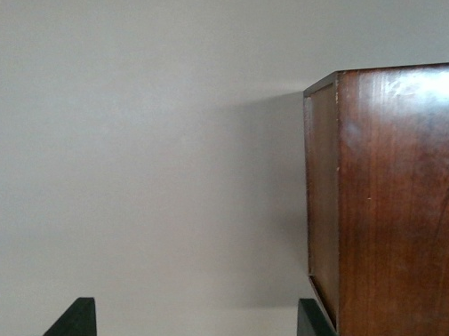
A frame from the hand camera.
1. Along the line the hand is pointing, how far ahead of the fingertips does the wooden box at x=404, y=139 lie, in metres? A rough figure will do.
0.25
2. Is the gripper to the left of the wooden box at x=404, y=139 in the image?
Yes
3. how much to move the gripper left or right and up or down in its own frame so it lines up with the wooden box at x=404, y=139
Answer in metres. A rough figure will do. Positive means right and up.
(0.23, 0.10)
